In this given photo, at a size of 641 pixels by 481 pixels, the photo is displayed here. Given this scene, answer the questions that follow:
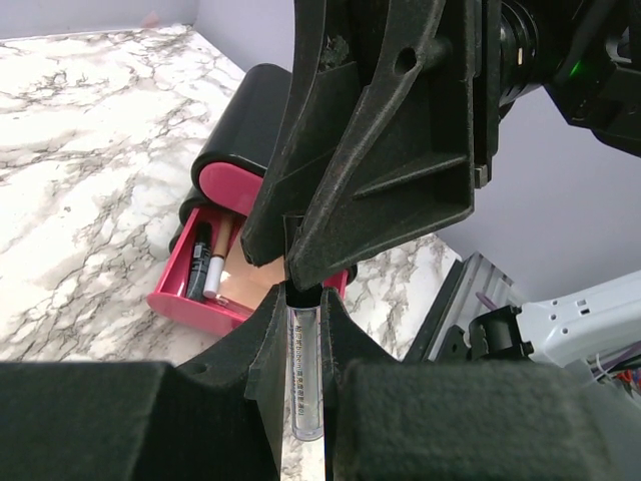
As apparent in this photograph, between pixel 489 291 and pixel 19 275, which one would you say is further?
pixel 489 291

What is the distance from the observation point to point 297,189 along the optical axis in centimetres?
15.7

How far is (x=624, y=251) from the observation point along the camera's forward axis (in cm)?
62.3

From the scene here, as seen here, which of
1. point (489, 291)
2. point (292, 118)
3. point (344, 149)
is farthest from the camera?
point (489, 291)

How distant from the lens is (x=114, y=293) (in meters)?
0.407

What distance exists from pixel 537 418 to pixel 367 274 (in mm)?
568

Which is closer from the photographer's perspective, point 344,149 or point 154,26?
point 344,149

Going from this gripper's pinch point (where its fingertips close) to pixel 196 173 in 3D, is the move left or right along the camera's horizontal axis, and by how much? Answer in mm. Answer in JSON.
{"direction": "left", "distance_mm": 107}

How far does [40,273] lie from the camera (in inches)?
15.19

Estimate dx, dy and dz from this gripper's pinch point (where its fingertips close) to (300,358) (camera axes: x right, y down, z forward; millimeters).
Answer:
(-2, 24, 1)

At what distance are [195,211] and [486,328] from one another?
1.133ft

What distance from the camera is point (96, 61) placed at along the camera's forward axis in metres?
0.605

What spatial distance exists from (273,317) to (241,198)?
0.271m

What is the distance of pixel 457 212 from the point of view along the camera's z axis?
157 mm

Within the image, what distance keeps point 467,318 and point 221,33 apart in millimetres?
727

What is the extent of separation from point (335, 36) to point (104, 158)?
451 mm

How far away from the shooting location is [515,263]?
2.386 feet

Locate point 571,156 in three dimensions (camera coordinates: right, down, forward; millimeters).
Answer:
(381, -136, 598)

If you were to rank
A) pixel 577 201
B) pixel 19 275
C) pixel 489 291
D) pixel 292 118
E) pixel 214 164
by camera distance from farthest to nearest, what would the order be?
pixel 489 291 > pixel 577 201 > pixel 19 275 > pixel 214 164 > pixel 292 118

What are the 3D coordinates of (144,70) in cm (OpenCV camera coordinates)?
(-29.7, -28.9, 64.4)

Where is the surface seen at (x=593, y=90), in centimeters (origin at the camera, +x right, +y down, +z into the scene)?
(13.2, -7.6, 19.1)

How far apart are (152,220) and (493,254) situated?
1.943 feet

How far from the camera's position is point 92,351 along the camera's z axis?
1.201ft

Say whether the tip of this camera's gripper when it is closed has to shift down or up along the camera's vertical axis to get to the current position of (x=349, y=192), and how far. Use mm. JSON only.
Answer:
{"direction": "up", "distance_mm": 37}

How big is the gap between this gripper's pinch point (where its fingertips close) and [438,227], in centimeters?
5.9

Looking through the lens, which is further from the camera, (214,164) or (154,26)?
(154,26)

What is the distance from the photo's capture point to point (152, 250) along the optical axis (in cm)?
45.7
